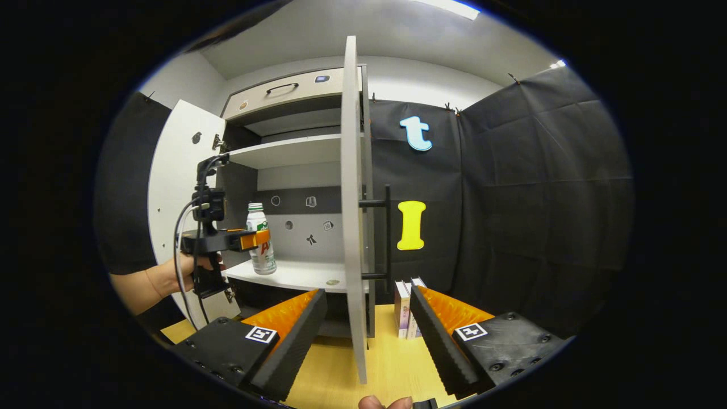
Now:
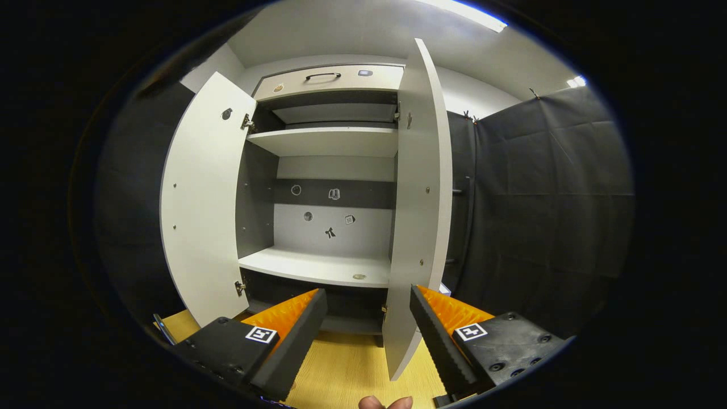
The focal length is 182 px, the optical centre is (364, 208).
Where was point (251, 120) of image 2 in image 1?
[222, 140]
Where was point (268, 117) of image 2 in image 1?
[241, 133]
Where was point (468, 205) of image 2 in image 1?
[456, 201]
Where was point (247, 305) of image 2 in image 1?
[239, 311]
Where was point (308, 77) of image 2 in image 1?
[268, 91]
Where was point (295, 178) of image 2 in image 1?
[274, 189]
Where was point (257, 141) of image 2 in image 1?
[232, 158]
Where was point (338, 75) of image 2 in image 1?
[296, 85]
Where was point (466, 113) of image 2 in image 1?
[447, 106]
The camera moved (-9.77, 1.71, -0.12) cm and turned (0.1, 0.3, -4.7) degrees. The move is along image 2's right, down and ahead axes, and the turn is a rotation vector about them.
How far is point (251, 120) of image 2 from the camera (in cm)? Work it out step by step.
Match in image 1: (222, 140)
Lens distortion: too large to triangulate
Depth ≈ 43.7 cm
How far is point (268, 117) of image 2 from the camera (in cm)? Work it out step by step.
Match in image 1: (241, 133)
Lens distortion: too large to triangulate
Depth ≈ 54.0 cm
